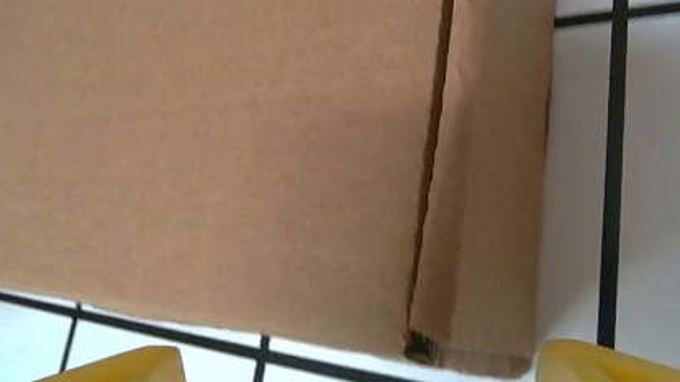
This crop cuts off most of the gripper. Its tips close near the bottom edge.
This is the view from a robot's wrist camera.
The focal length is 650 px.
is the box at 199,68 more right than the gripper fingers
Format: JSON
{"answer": false}
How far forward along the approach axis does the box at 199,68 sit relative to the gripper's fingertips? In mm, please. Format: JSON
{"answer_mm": 95}
